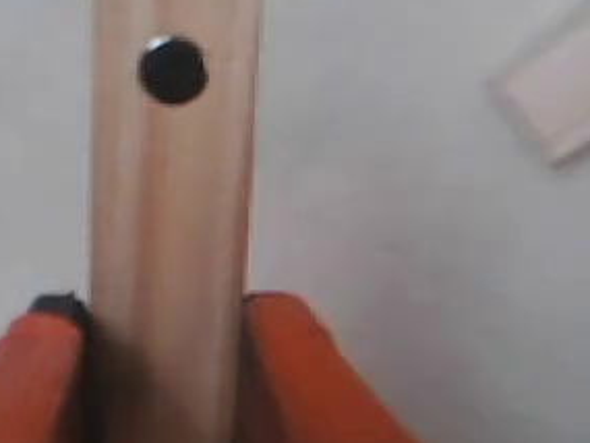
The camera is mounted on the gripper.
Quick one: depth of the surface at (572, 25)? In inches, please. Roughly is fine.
Maybe 7 in.
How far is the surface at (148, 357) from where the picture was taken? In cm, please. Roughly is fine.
Approximately 10 cm.
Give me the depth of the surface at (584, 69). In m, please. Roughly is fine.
About 0.18 m.
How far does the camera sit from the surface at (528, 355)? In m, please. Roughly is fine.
About 0.20 m from the camera.
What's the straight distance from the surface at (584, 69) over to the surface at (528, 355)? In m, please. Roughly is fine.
That's roughly 0.06 m.
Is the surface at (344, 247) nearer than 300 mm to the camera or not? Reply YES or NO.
YES.
